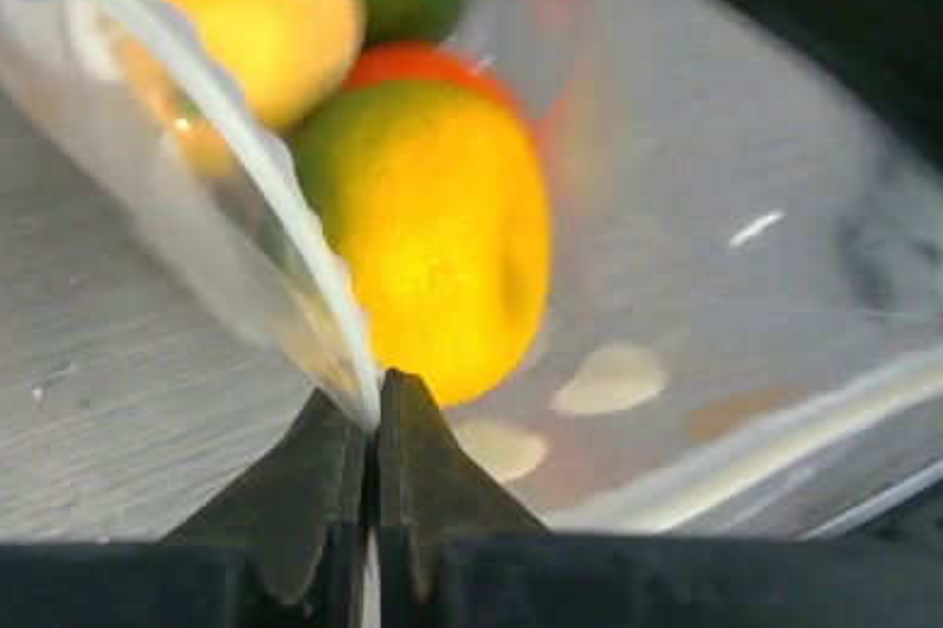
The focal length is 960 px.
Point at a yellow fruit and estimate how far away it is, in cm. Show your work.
Pixel: (420, 175)
Endpoints: (383, 84), (508, 371)
Span in the image = √((508 − 383)² + (371 − 84)²) = 313 px
Actual span ≈ 6.8 cm
Distance from the camera = focal length × actual span / span in the image = 960 × 6.8 / 313 = 20.9 cm
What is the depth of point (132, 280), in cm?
31.0
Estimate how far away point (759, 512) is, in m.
0.444
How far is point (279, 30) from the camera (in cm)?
21.1
